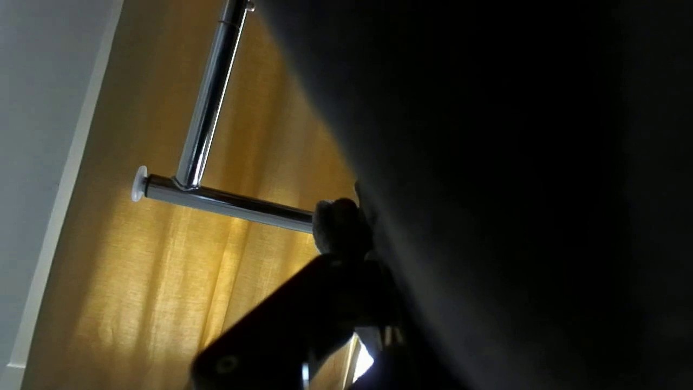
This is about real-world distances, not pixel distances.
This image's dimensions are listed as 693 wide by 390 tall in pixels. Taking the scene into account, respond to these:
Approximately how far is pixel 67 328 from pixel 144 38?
843 millimetres

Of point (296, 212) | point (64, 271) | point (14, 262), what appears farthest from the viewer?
point (14, 262)

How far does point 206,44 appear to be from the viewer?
3.922 ft

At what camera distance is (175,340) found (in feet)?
3.774

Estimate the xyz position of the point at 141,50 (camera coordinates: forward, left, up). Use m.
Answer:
(1.155, 0.603, 0.426)

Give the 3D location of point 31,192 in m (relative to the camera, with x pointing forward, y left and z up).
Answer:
(1.312, 1.049, 0.014)

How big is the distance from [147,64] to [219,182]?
1.317 ft

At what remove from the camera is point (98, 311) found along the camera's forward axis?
110.3 centimetres

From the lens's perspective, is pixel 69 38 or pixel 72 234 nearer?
pixel 72 234

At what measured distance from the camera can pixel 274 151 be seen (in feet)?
3.957

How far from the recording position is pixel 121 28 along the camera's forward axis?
114.2 centimetres

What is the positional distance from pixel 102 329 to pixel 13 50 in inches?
38.07

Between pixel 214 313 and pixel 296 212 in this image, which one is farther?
pixel 214 313

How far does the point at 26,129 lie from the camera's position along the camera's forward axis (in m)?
1.315

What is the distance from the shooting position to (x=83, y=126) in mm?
1355

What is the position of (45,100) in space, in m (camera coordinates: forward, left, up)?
(1.334, 1.017, 0.323)

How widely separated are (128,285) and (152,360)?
0.742ft

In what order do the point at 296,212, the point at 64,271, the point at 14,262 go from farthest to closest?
the point at 14,262 > the point at 64,271 > the point at 296,212

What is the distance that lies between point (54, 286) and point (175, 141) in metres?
0.506

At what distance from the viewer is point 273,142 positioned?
120.4 cm

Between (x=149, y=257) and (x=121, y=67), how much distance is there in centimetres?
55.0

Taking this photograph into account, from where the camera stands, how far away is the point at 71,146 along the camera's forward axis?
1.350 metres
